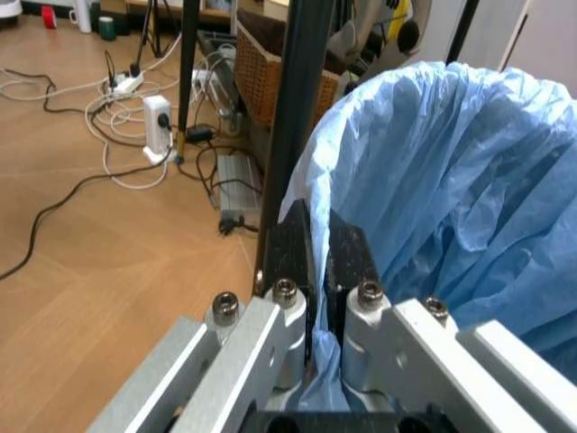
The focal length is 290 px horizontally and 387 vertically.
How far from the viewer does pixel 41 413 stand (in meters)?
0.487

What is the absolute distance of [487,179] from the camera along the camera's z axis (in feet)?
0.578

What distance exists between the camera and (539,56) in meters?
1.467

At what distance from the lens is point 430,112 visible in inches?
6.15

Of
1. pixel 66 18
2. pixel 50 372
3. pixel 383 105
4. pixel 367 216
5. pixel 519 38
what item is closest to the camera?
pixel 383 105

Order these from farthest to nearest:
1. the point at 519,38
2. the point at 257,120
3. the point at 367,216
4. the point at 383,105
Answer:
the point at 519,38 > the point at 257,120 > the point at 367,216 > the point at 383,105

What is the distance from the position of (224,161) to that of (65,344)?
60.0cm

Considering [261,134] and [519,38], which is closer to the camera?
[261,134]

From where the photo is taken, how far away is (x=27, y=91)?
1196 millimetres

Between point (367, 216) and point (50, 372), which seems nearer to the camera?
point (367, 216)

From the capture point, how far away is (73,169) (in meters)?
0.921

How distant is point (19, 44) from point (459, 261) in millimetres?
2118

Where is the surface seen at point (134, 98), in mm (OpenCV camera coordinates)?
(-697, -404, 1321)

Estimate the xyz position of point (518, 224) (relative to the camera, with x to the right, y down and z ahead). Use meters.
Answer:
(0.140, 0.003, 0.176)

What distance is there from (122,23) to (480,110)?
7.410ft

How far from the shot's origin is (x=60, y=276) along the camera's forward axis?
0.662m

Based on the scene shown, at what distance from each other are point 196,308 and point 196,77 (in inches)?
46.61

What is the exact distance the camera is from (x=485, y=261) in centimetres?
19.0

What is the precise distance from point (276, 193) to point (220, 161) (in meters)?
0.706

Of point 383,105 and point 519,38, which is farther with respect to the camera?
point 519,38

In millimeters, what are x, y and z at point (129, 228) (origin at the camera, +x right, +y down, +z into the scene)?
(-435, 24, 796)

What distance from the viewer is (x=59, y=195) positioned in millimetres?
833

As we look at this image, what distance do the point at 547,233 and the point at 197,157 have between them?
3.388ft
